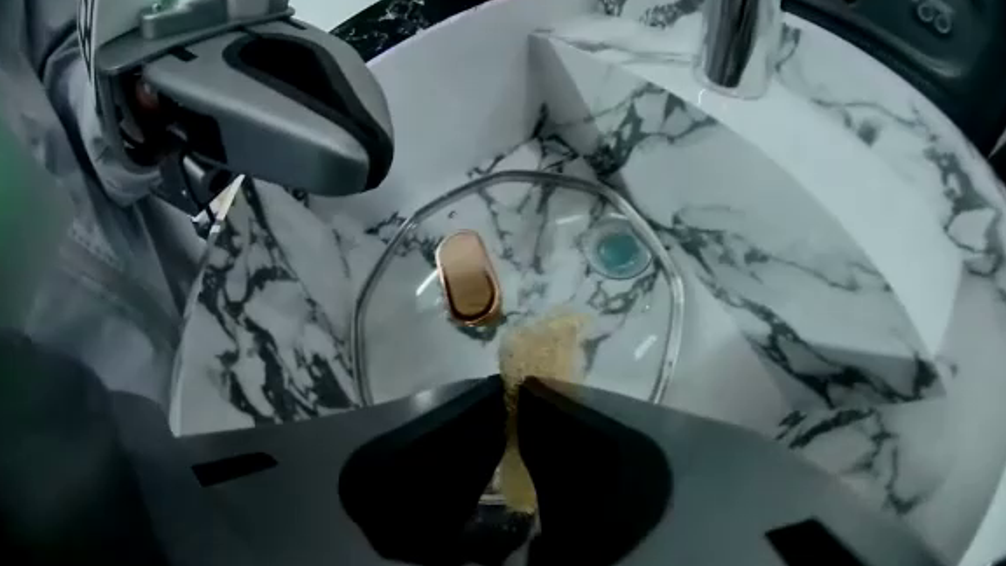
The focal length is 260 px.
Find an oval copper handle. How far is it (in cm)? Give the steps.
Position in the image: (465, 269)
Edge pixels: (444, 286), (492, 270)
Apparent size = √((492 - 444)² + (286 - 270)²) = 51 px
True size ≈ 3.4 cm
Depth = focal length · true size / apparent size = 260 · 3.4 / 51 = 17.3 cm
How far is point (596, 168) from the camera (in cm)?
28.2
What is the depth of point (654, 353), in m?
0.178
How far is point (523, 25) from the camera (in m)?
0.224
